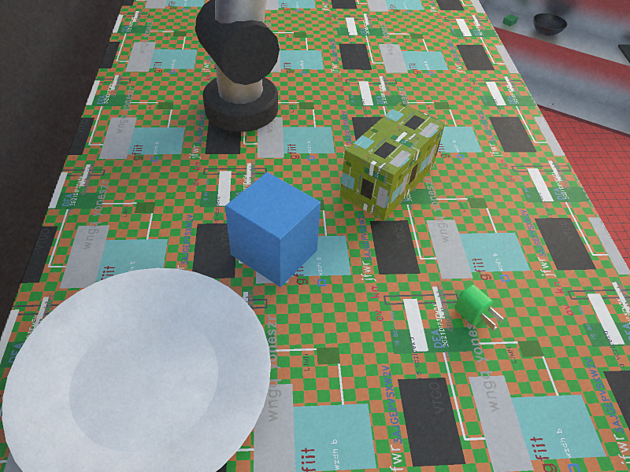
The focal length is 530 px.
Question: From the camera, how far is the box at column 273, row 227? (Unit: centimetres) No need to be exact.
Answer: Roughly 54 centimetres.

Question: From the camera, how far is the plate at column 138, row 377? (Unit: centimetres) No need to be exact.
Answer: Roughly 51 centimetres.

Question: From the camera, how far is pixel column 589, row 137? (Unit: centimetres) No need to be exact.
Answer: Roughly 229 centimetres.

